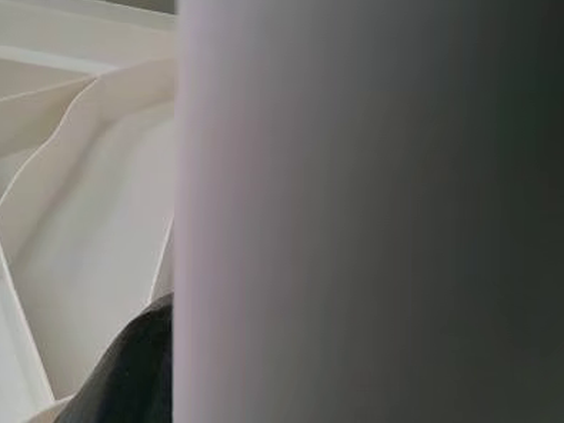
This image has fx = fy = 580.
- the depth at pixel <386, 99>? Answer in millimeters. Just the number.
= 47
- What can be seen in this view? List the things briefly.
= A blurry grey surface up close, a pale ribbed structure, and a dark rounded object.
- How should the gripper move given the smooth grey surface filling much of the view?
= Move slowly and back away a little to see it clearly before making contact.
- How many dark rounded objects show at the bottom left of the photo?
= Just one.
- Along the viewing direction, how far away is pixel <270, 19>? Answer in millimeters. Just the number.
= 51
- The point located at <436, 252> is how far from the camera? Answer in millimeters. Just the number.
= 51
